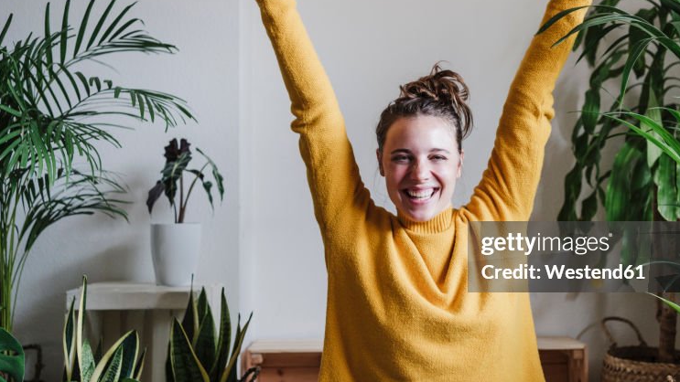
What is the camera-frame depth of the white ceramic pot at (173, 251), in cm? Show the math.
Opposite edges: (175, 223), (175, 287)
True size across the line of sight ≈ 21.5 cm
Apparent size = 287 − 223 = 64 px
Focal length ≈ 750 px
Distance = focal length × true size / apparent size = 750 × 21.5 / 64 = 252.0 cm
